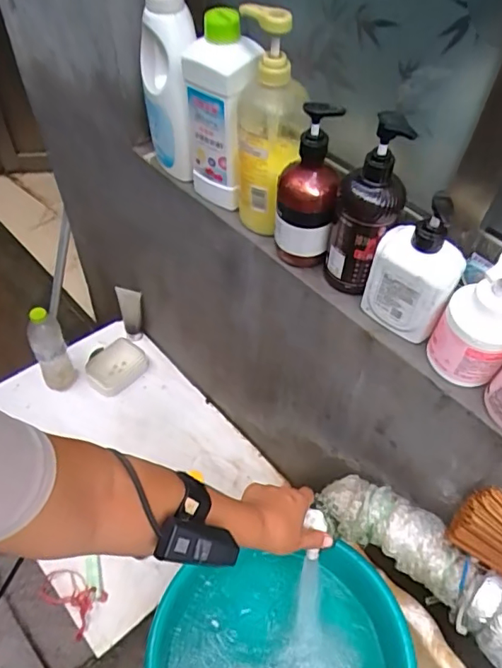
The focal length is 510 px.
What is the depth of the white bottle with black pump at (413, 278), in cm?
54.7
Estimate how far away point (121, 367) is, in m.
1.167
